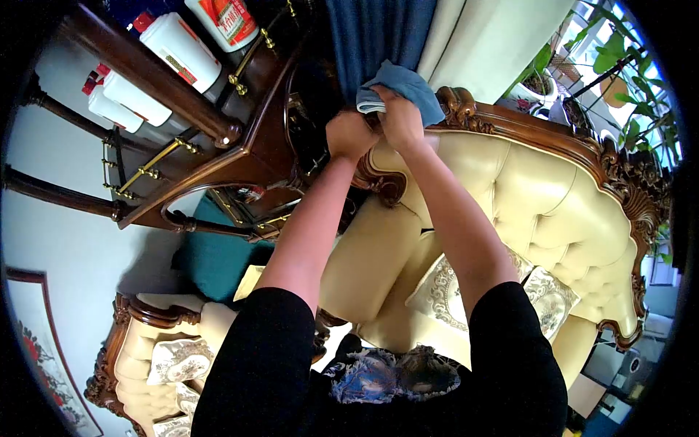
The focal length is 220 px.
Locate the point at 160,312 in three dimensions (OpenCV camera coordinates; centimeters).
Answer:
(-76.5, 39.8, 62.1)

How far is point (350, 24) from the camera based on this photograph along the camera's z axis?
0.305 meters

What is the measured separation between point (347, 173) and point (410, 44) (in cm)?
28.2

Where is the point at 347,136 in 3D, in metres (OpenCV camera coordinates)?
(0.005, -0.154, 0.414)

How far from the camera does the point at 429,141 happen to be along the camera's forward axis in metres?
0.524

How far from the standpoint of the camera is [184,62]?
7.64 inches

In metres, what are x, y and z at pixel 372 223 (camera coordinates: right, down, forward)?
(0.091, 0.022, 0.743)

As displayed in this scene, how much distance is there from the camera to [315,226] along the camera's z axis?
313mm

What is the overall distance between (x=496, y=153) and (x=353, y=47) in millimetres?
481

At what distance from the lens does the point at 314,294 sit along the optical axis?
290 mm

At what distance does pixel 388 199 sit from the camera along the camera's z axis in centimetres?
73.2

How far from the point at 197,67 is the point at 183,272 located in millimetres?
1045

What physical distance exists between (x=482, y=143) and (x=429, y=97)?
24.4 cm

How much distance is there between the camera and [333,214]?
1.122 ft

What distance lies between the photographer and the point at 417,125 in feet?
1.181

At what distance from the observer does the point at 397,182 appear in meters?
0.646

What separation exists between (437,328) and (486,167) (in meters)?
0.611
